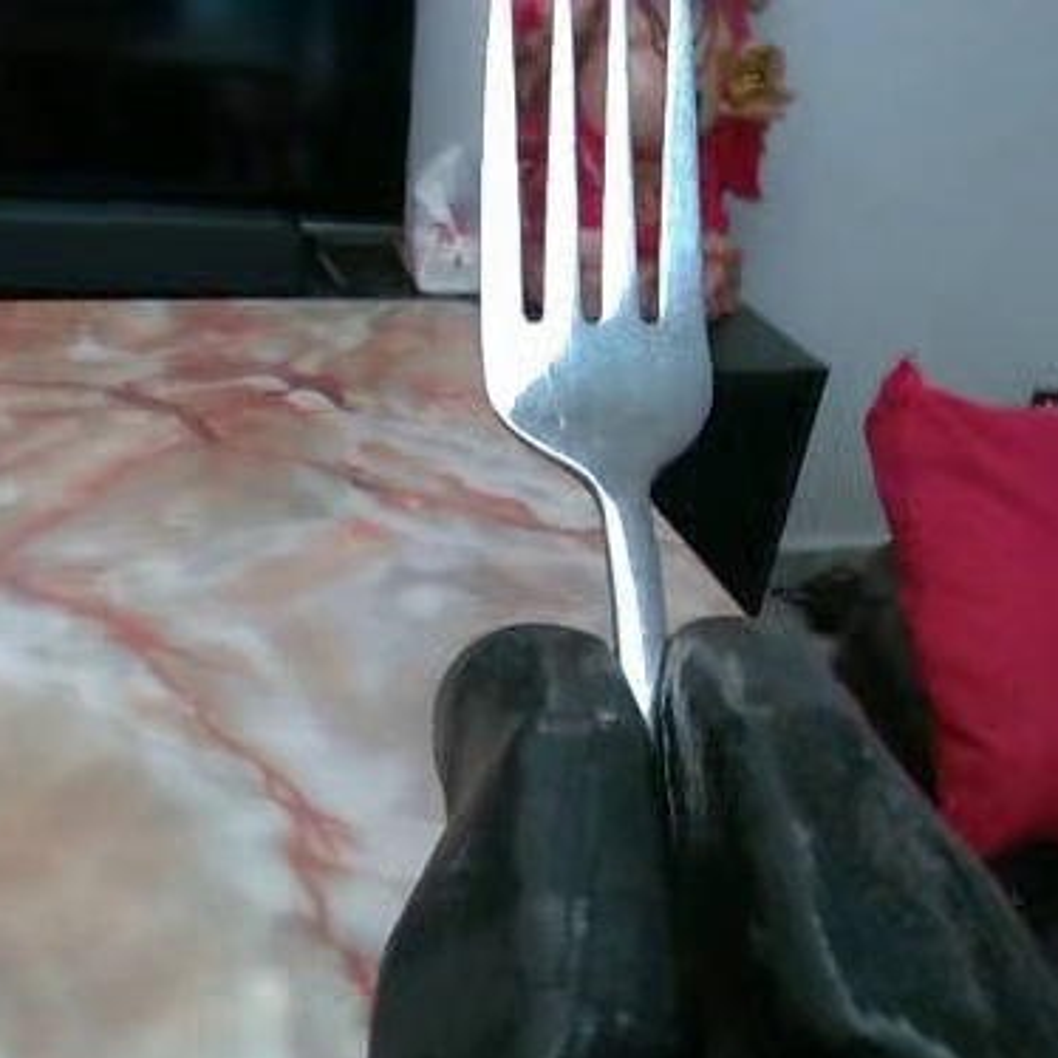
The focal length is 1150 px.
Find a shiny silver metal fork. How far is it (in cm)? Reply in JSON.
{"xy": [612, 394], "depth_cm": 11.9}
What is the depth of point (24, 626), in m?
0.42
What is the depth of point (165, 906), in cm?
31.5
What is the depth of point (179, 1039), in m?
0.28
